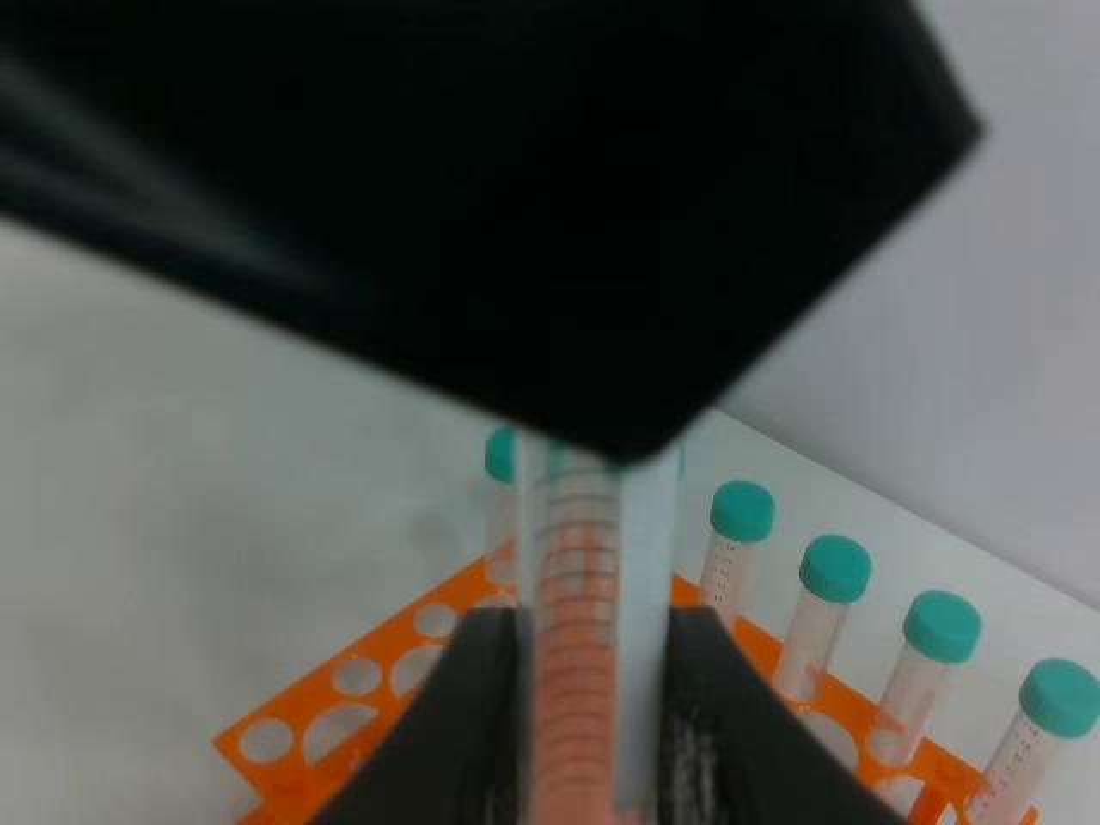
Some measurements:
Query: Which side of the teal cap at (941, 626), left or right in the camera view, faces away from the test tube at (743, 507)?
[A] left
[B] right
Result: B
Query: To slide the test tube toward the centre of the photo, which side of it should you push on, right or left?
[A] left
[B] right
Result: B
